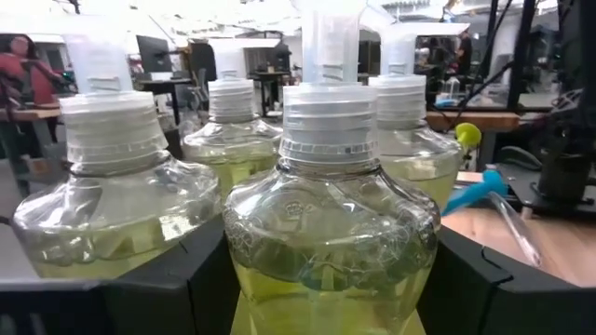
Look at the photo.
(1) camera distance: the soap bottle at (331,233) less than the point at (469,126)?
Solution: yes
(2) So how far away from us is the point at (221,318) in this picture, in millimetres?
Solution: approximately 75 mm
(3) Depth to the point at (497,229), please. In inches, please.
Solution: approximately 17.3 in
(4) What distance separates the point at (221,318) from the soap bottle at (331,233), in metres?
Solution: approximately 0.036 m
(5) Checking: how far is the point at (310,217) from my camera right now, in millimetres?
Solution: approximately 68 mm
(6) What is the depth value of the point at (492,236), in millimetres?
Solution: approximately 421 mm
